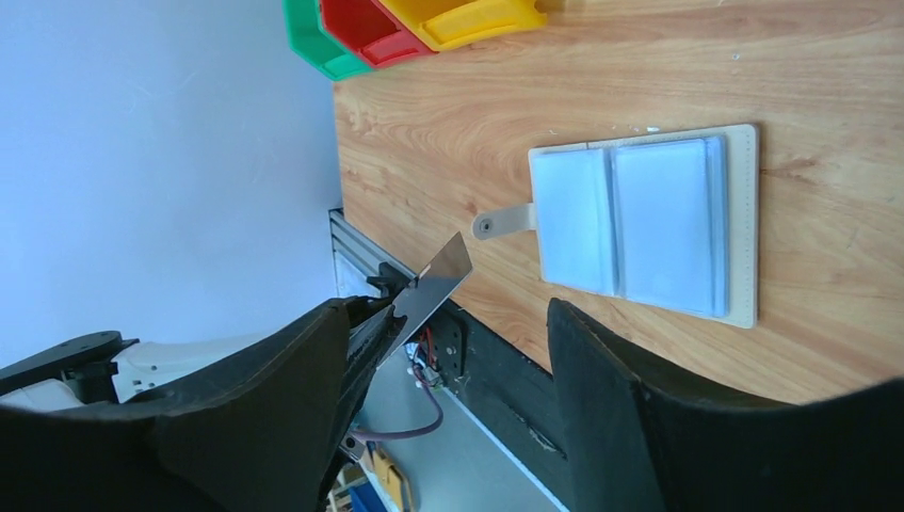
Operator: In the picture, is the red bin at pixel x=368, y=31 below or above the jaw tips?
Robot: above
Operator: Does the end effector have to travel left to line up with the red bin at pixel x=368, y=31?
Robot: yes
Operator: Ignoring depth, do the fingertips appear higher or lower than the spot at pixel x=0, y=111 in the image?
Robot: lower
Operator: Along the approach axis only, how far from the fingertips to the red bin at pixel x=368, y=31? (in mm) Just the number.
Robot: 373
